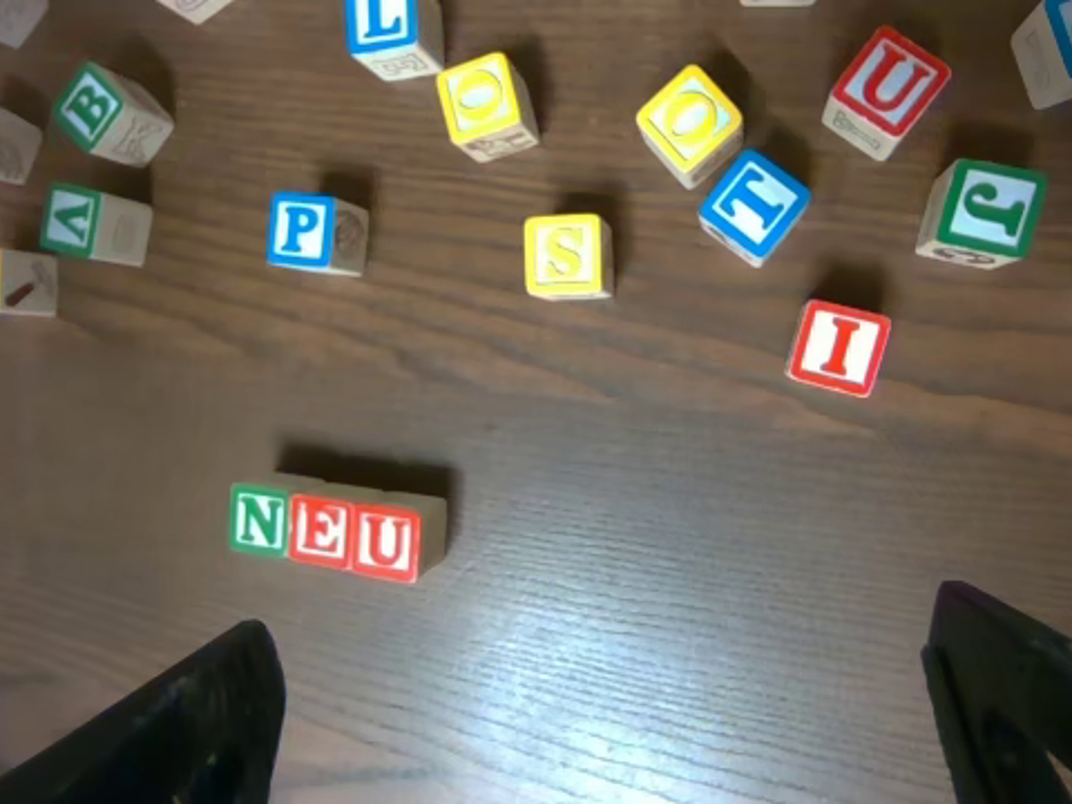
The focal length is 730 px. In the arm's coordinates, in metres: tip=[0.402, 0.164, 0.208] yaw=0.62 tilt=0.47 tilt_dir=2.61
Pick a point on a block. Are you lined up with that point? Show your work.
Block: pixel (892, 81)
Spot straight below the gripper: (688, 483)
Gap right in the image ~ 0.073 m
Gap up in the image ~ 0.147 m
Image right, in the arm's axes = (cos(yaw), sin(yaw)) = (cos(0.62), sin(0.62)) = (0.814, 0.581)
Image up, in the arm's axes = (-sin(yaw), cos(yaw)) = (-0.581, 0.814)
Move = gap right * image right + gap up * image up = 0.073 * (0.814, 0.581) + 0.147 * (-0.581, 0.814) = (-0.026, 0.162) m
Goal = tip + move = (0.402, 0.164) + (-0.026, 0.162) = (0.376, 0.326) m
Length of the move = sqrt((-0.026)**2 + 0.162**2) = 0.164 m
Lined up (within 0.02 m)? 0.164 >= 0.02, so no
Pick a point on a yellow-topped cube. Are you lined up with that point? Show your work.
Yellow-topped cube: pixel (566, 237)
Spot straight below the gripper: (688, 483)
Gap right in the image ~ -0.045 m
Gap up in the image ~ 0.097 m
Image right, in the arm's axes = (cos(yaw), sin(yaw)) = (cos(0.62), sin(0.62)) = (0.814, 0.581)
Image up, in the arm's axes = (-sin(yaw), cos(yaw)) = (-0.581, 0.814)
Move = gap right * image right + gap up * image up = -0.045 * (0.814, 0.581) + 0.097 * (-0.581, 0.814) = (-0.093, 0.053) m
Goal = tip + move = (0.402, 0.164) + (-0.093, 0.053) = (0.309, 0.217) m
Length of the move = sqrt((-0.093)**2 + 0.053**2) = 0.107 m
Lined up (within 0.02 m)? 0.107 >= 0.02, so no
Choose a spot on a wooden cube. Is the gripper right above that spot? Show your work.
Wooden cube: pixel (112, 119)
Spot straight below the gripper: (688, 483)
Gap right in the image ~ -0.252 m
Gap up in the image ~ 0.159 m
Image right, in the arm's axes = (cos(yaw), sin(yaw)) = (cos(0.62), sin(0.62)) = (0.814, 0.581)
Image up, in the arm's axes = (-sin(yaw), cos(yaw)) = (-0.581, 0.814)
Move = gap right * image right + gap up * image up = -0.252 * (0.814, 0.581) + 0.159 * (-0.581, 0.814) = (-0.298, -0.017) m
Goal = tip + move = (0.402, 0.164) + (-0.298, -0.017) = (0.104, 0.147) m
Length of the move = sqrt((-0.298)**2 + (-0.017)**2) = 0.298 m
Lined up (within 0.02 m)? 0.298 >= 0.02, so no
